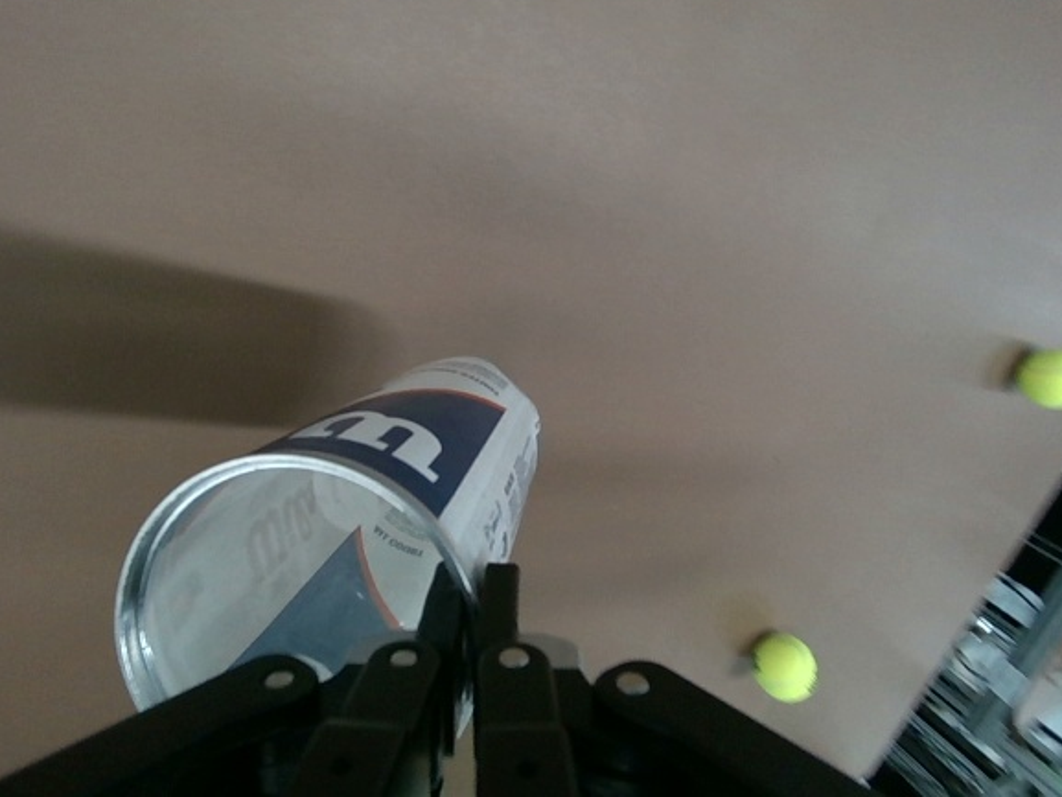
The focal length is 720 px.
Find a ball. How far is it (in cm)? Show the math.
Pixel: (783, 659)
Opposite edges: (784, 634), (784, 702)
Size in the image = 702 - 634 = 68 px
True size ≈ 7.3 cm
Distance from the camera = focal length × true size / size in the image = 720 × 7.3 / 68 = 77.3 cm
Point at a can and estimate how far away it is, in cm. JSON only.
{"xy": [304, 547], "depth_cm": 19.5}
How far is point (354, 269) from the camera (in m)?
0.366
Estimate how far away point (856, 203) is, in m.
0.549
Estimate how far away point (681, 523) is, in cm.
61.8
